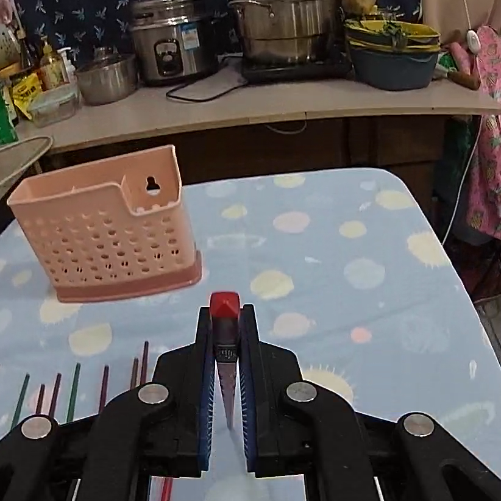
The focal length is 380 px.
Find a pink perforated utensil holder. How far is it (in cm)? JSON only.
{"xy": [108, 228], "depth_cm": 36.9}
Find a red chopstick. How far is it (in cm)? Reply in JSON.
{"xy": [166, 487], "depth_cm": 24.2}
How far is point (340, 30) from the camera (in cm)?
90.2
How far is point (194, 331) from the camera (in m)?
0.369
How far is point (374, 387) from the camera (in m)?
0.284
